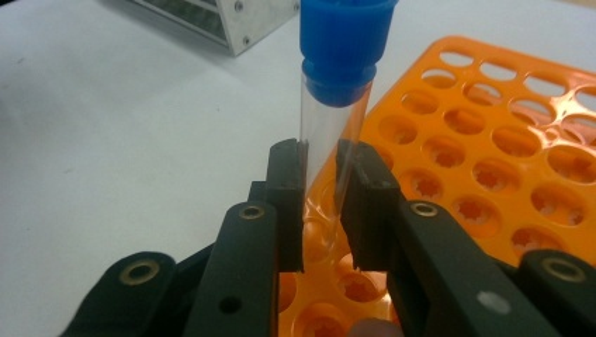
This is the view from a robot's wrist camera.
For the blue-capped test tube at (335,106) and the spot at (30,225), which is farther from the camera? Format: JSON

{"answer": "spot at (30,225)"}

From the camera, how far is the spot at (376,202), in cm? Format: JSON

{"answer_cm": 7.4}

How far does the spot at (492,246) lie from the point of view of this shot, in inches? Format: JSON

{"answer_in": 4.2}

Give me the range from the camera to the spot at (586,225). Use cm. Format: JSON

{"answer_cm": 10.9}

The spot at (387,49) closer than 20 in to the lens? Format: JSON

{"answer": true}

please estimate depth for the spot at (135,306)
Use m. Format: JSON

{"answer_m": 0.051}

